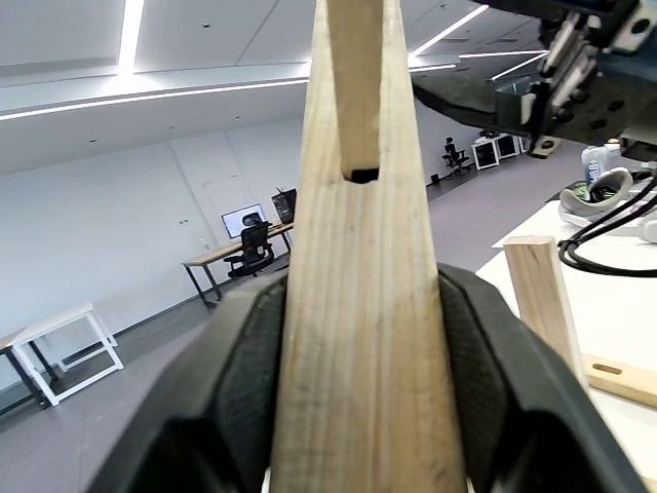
From the camera, how far is the spot at (370,431)? Tell me briefly.
Somewhere near 2.7 inches.
What is the depth value of the spot at (293,422)? Tell me briefly.
Approximately 2.8 inches.
At what distance from the camera does the spot at (315,381) appear? Tell me briefly.
The depth is 2.9 inches.
camera to the spot at (326,264) distance pls
Tell me briefly.
I'd say 3.3 inches.
Determine whether the spot at (396,221) is positioned at a distance of less than 5 inches from the camera.
yes
Estimate how far from the lens the spot at (320,294) is. Tell me briefly.
Around 3.2 inches.
The spot at (357,367) — depth? Tell me briefly.
2.9 inches.
